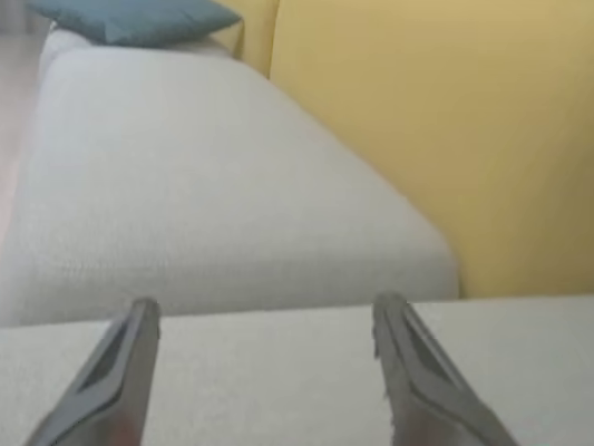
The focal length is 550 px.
Let me check the distance from the teal pillow at (133, 10) to point (281, 335). Answer in a sentence. -> The distance is about 138 cm.
what is distance between point (312, 171) and point (364, 131)
Tell me briefly. -> Close to 27 cm.
between point (364, 131) and the teal pillow at (133, 10) which is further from camera
Answer in a sentence. -> My answer is the teal pillow at (133, 10).
Are the camera and point (281, 335) separated by more than 20 cm? Return a boolean. -> true
Answer this for the image: point (239, 7) closer to the camera than point (283, 283)? Return a boolean. -> false
Work out whether point (312, 171) or point (270, 124) is the more distant one. Answer in a sentence. -> That's point (270, 124).
